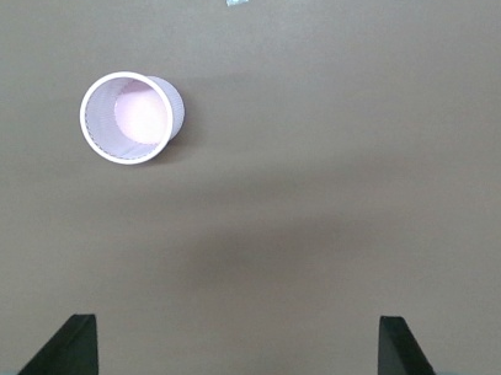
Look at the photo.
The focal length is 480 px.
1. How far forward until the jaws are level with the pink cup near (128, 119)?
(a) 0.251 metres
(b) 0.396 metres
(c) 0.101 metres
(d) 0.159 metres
(b)
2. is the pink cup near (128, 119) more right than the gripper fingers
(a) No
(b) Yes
(a)
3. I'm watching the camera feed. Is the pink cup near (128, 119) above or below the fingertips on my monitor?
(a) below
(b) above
(b)
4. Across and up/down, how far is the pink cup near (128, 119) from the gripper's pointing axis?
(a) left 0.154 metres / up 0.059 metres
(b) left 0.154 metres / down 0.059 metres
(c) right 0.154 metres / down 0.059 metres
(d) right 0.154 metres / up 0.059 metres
(a)
